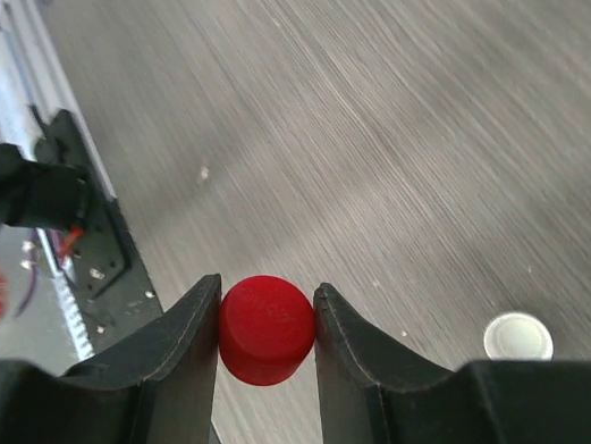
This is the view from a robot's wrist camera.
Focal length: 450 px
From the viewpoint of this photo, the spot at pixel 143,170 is 40 cm away.
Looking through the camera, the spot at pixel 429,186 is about 27 cm away.
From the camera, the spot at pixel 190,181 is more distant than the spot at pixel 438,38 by 10 cm.
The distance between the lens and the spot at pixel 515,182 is 24 cm.
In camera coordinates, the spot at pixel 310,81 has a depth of 31 cm.
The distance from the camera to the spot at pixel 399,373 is 7 cm.
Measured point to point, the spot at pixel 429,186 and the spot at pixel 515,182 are 5 cm apart.
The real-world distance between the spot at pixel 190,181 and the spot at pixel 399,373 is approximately 32 cm.
